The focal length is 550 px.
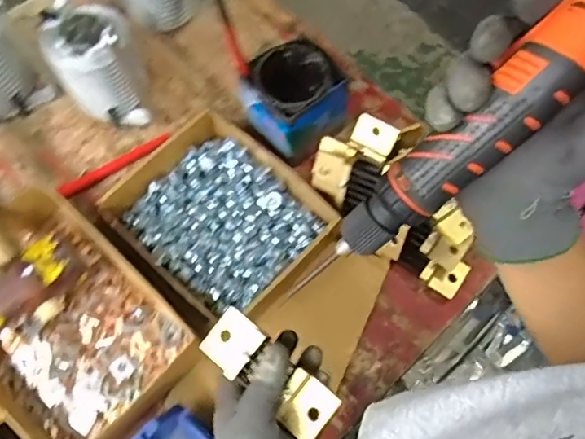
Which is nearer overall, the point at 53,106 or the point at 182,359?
the point at 182,359

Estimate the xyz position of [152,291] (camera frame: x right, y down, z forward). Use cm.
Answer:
(-15.0, 7.9, 59.8)

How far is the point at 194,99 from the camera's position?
2.456ft

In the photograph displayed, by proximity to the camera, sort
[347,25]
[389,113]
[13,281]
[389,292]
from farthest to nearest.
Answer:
[347,25] → [389,113] → [389,292] → [13,281]

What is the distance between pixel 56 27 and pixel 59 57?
3.4cm

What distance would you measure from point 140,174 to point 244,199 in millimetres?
123

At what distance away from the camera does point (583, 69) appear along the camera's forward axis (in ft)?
0.918

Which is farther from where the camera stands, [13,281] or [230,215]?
[230,215]

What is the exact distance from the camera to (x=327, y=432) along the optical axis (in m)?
0.569

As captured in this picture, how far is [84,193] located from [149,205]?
89 mm

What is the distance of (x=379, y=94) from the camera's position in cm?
75.2

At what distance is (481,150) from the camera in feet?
1.021

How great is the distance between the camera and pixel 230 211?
26.07 inches

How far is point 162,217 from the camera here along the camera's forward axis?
655 millimetres

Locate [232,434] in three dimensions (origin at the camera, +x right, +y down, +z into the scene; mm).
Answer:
(-45, 161, 406)

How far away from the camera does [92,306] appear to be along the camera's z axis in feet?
2.024

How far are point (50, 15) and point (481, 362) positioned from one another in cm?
110.4

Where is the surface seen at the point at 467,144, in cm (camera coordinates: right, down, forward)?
(9.9, -4.2, 31.1)

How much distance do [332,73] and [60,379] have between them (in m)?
0.447

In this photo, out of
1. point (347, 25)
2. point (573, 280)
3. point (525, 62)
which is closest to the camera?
point (525, 62)

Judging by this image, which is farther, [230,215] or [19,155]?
[19,155]

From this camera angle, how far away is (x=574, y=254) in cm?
33.7

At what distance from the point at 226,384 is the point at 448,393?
0.622 ft
